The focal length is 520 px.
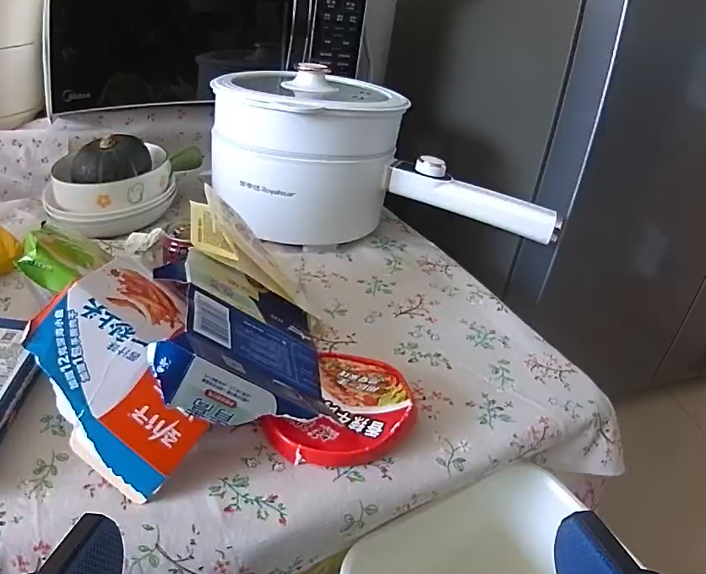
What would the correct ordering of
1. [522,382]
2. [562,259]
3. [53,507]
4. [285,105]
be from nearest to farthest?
[53,507]
[522,382]
[285,105]
[562,259]

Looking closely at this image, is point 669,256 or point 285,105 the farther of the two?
point 669,256

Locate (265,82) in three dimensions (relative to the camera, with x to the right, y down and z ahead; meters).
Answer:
(-0.105, -0.256, 0.606)

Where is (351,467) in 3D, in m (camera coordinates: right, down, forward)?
(-0.001, 0.121, 0.336)

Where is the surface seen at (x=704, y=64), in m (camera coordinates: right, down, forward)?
(0.463, -0.318, 0.534)

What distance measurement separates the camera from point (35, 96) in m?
0.701

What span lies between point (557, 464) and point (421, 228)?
1.881 feet

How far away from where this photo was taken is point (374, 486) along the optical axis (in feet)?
1.063

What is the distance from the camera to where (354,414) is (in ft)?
1.204

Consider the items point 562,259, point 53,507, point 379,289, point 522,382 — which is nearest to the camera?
point 53,507

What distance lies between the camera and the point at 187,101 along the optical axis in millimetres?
695

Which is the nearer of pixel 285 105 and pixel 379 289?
pixel 285 105

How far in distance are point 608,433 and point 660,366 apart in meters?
0.572

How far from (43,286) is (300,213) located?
0.313 metres

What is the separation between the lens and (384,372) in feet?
1.343

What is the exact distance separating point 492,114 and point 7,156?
2.361 feet

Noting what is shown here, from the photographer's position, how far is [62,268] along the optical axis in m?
0.306

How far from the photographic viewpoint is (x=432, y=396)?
41.5cm

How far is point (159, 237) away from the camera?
0.448m

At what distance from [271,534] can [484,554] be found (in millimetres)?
235

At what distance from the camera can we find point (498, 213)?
1.860 ft

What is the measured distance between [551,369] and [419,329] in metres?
0.134

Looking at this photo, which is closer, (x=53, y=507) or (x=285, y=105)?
(x=53, y=507)
